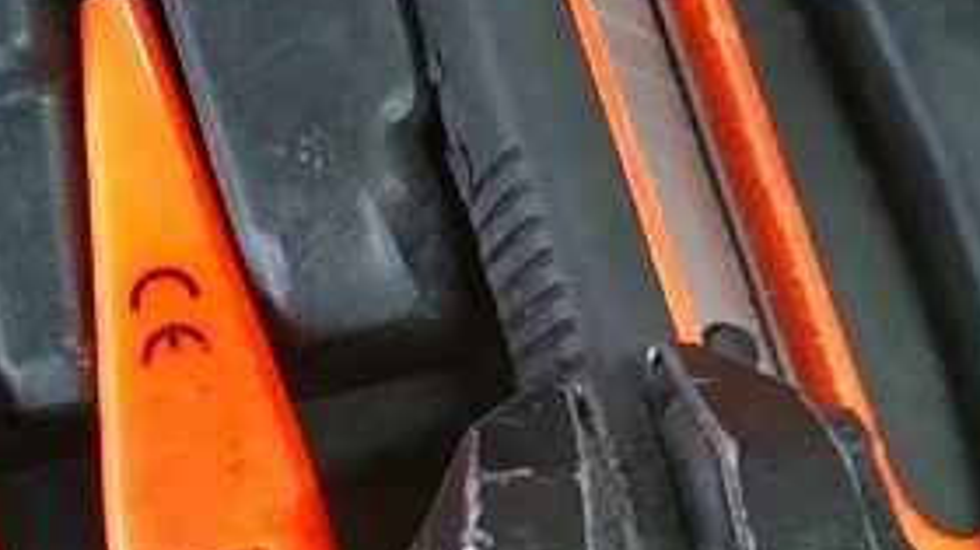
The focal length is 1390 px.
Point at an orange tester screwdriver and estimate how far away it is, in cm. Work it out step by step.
Pixel: (201, 523)
Edges: (106, 507), (313, 468)
Size in pixels = √((313 − 106)² + (507 − 468)²) = 211 px
Actual size ≈ 1.6 cm
Depth = focal length × actual size / size in pixels = 1390 × 1.6 / 211 = 10.5 cm
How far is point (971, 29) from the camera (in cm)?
11.4
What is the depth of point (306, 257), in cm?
11.0
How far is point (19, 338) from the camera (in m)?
0.110
